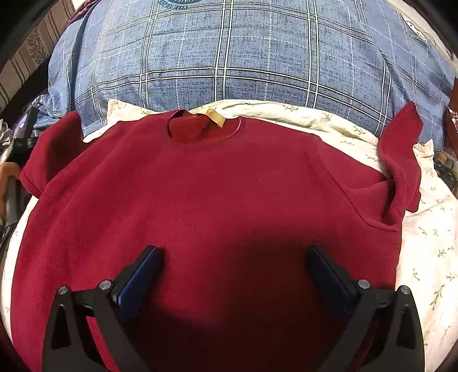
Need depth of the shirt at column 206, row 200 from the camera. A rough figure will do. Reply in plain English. It's 13 centimetres away.
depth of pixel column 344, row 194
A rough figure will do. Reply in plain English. It's about 13 centimetres away.
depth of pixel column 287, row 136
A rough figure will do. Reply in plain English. Somewhere near 21 centimetres.
